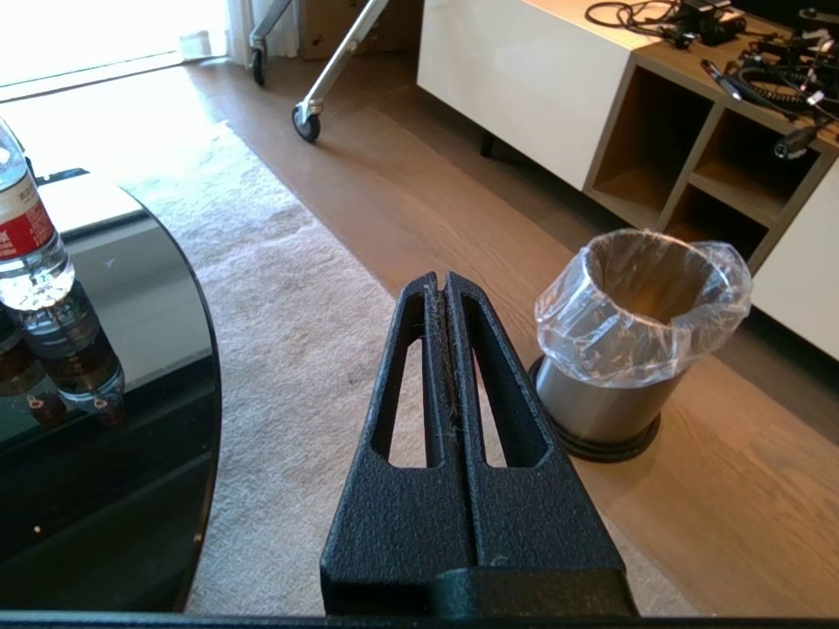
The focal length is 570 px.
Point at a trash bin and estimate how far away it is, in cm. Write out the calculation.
Location: (599, 372)
Opposite edges: (557, 278), (683, 373)
Span in the image = √((683 − 557)² + (373 − 278)²) = 158 px
Actual span ≈ 20.8 cm
Depth = focal length × actual span ÷ span in the image = 570 × 20.8 ÷ 158 = 75.0 cm
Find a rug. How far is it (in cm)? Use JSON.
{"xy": [300, 304], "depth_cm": 112.5}
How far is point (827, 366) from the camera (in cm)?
108.4
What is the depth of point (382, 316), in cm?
111.3
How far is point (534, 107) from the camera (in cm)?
128.2
